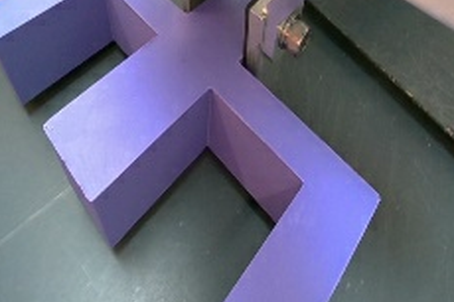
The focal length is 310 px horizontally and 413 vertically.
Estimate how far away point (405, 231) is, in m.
0.135
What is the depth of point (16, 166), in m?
0.139
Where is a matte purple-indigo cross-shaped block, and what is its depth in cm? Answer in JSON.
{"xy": [184, 91], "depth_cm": 11.9}
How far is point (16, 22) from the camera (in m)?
0.131
